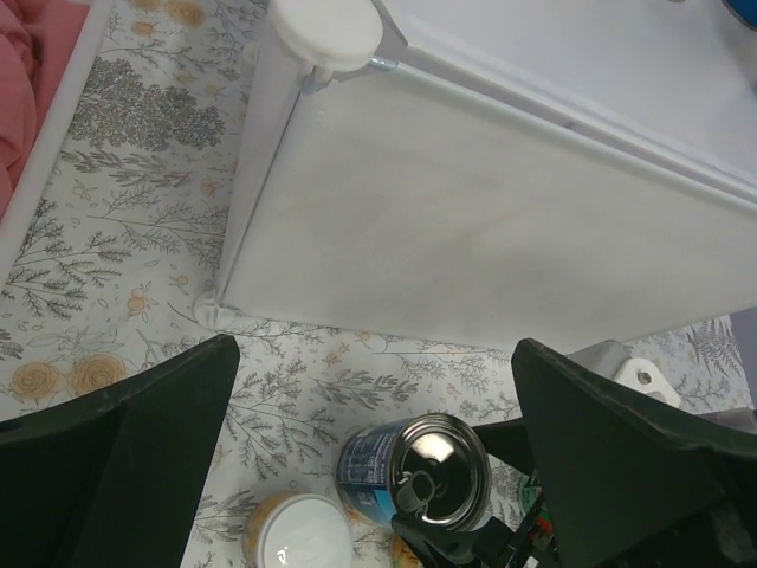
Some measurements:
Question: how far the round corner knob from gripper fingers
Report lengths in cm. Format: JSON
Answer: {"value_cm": 9.8}

